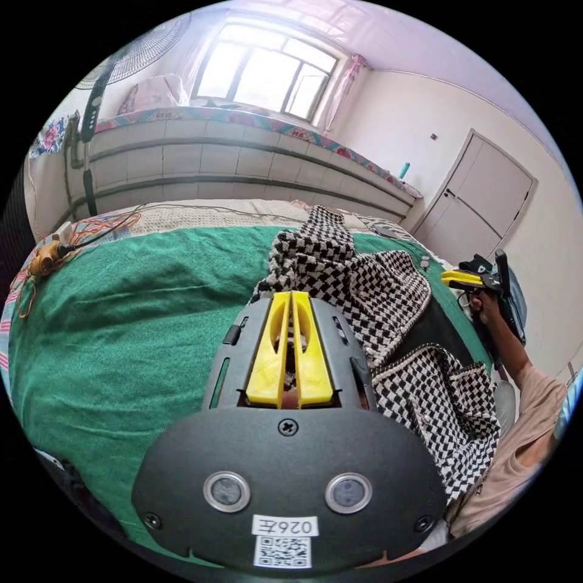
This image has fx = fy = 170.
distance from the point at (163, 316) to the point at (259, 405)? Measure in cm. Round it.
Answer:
23cm
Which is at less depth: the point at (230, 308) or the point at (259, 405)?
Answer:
the point at (259, 405)
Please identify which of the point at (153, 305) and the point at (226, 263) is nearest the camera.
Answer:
the point at (153, 305)
